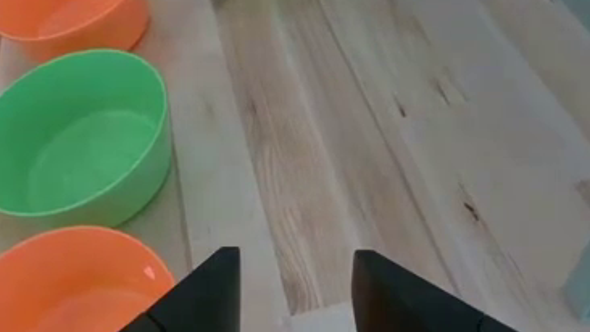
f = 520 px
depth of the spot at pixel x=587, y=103 12.0 in
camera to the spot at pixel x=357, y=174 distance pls 11.6 in
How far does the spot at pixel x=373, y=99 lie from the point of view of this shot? 12.9 in
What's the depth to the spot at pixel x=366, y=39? 14.2 in
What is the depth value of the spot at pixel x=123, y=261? 9.7 in
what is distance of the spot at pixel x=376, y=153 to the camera 11.9 in
